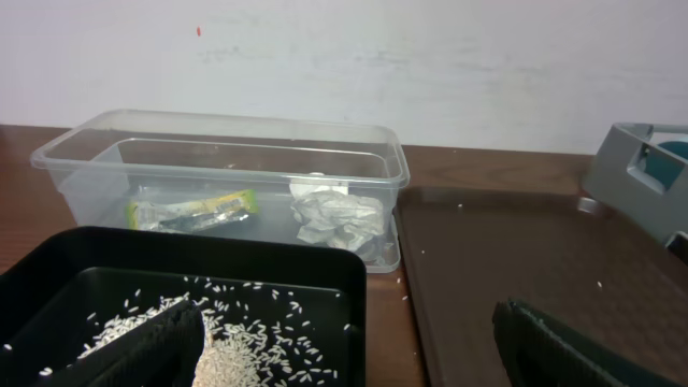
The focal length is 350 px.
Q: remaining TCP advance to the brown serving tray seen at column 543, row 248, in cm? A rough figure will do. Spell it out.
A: Twenty-five centimetres
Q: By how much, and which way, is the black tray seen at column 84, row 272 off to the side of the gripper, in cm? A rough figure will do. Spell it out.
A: Left twenty-four centimetres
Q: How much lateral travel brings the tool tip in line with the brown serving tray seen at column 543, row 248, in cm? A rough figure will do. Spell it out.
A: Right twenty-two centimetres
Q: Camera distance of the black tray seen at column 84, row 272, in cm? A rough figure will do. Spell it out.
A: Thirty-one centimetres
